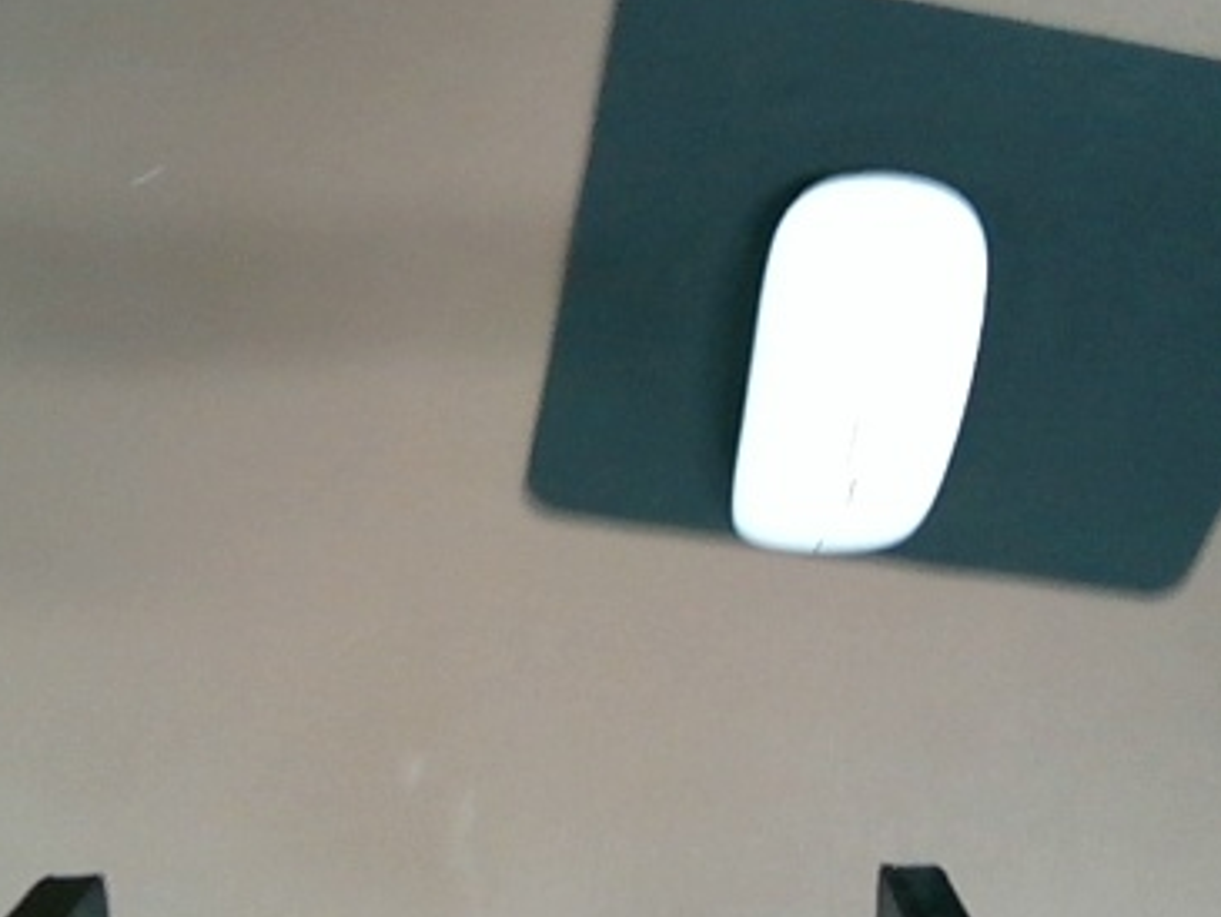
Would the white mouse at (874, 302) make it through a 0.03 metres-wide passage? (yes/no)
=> no
